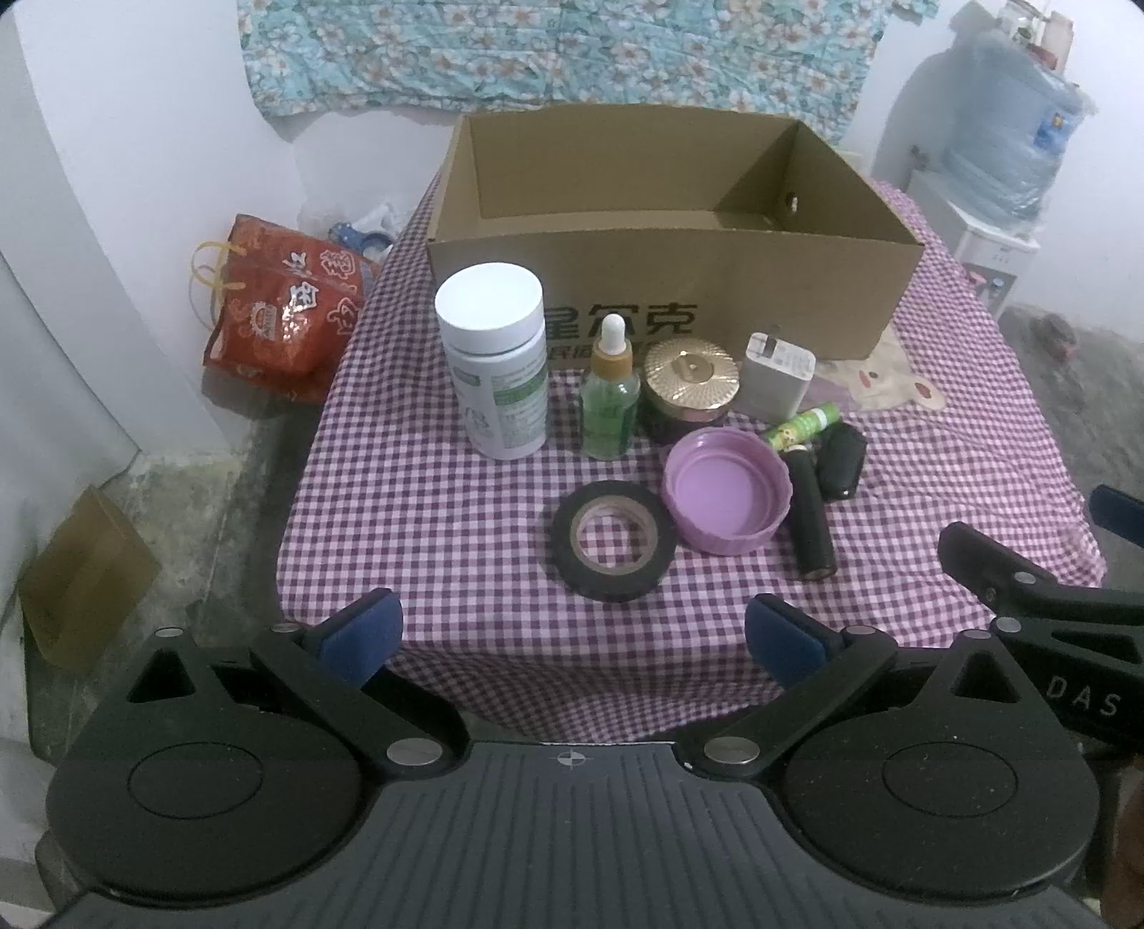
In an unmirrored copy of the camera image, which side of the purple lid would the white bottle @ (494, 356) appear on: right or left? Left.
If the column index for the white bottle @ (494, 356) were accidentally copied from the purple lid, would it be too small or too large, with columns numbered left to right? Too large.
If the gripper ignored the item closer to the image's bottom edge, which of the purple lid or the white bottle @ (494, 356) would it pick? The white bottle.
